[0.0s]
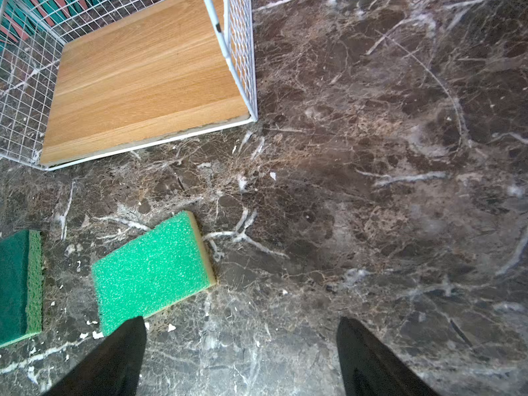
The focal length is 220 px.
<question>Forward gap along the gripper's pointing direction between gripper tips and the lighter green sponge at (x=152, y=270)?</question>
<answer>9.9 cm</answer>
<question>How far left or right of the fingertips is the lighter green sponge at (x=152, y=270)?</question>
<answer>Left 7.8 cm</answer>
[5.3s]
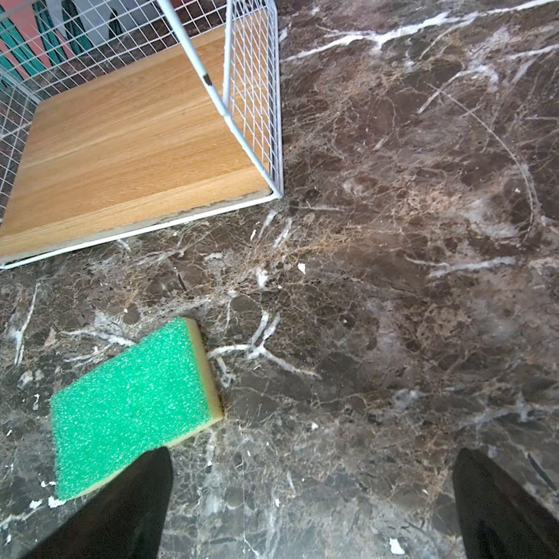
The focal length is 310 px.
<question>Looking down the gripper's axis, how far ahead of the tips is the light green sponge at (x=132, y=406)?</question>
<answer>9.3 cm</answer>
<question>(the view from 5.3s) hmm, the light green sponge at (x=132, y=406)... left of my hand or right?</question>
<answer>Left</answer>
